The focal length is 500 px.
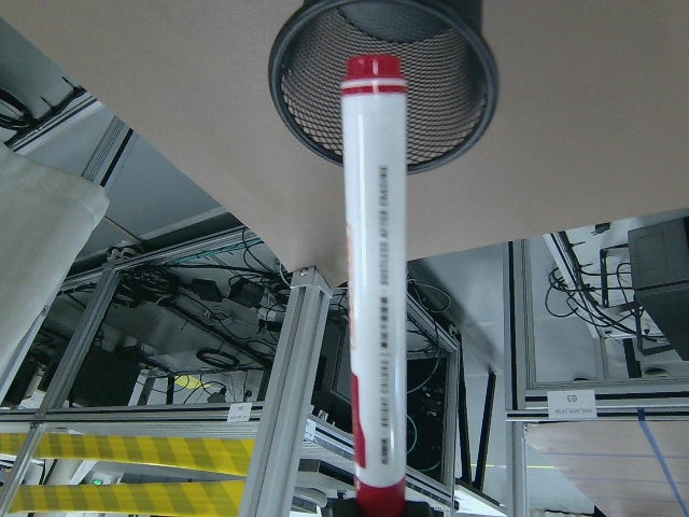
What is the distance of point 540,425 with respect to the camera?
946mm

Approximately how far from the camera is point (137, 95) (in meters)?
0.356

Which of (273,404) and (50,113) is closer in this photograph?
(273,404)

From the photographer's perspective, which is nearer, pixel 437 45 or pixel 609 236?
pixel 437 45

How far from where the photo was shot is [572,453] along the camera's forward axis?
1.088 m

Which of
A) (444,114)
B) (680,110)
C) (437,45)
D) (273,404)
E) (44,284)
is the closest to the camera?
(444,114)

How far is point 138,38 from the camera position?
31.6cm

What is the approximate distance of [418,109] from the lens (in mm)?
240

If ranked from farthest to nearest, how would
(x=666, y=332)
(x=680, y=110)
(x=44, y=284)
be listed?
(x=666, y=332) > (x=44, y=284) > (x=680, y=110)

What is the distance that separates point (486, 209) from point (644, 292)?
114.5 cm

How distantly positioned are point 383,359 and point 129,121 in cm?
33.5

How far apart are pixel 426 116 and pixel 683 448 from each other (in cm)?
100.5

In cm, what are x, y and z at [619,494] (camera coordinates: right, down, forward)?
(75.5, 64.3, 136.5)

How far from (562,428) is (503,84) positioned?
32.44 inches

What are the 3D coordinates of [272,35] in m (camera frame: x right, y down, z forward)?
(-0.043, -0.135, 0.298)

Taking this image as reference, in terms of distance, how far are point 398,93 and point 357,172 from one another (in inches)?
0.75

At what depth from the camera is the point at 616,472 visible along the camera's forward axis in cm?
116.4

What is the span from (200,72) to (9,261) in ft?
2.193

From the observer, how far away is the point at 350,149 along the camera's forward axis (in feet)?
0.365

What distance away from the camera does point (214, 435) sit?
4.588ft

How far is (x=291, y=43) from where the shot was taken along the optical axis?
0.635 ft

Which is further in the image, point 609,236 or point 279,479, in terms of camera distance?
point 609,236

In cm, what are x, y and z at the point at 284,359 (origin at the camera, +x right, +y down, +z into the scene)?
(-5.6, 9.3, 47.1)
